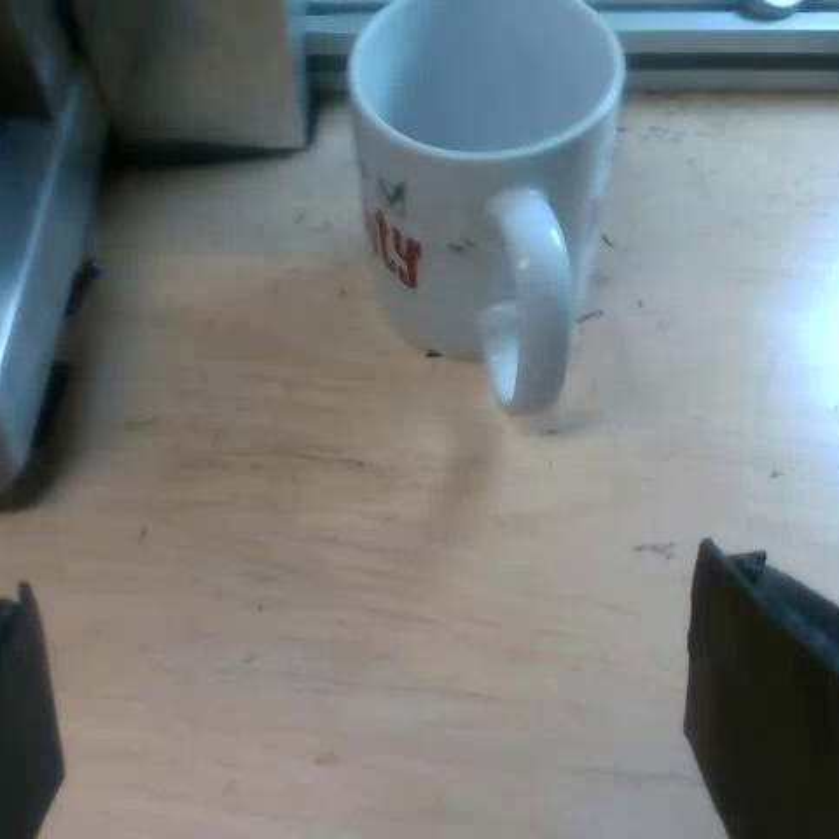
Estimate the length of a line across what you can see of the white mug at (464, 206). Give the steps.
Actual span ~ 7.5 cm
Edges: (362, 206), (598, 206)
Span in pixels = 598 - 362 = 236 px
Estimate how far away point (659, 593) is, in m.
0.329
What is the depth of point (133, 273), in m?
0.418
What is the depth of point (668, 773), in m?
0.300
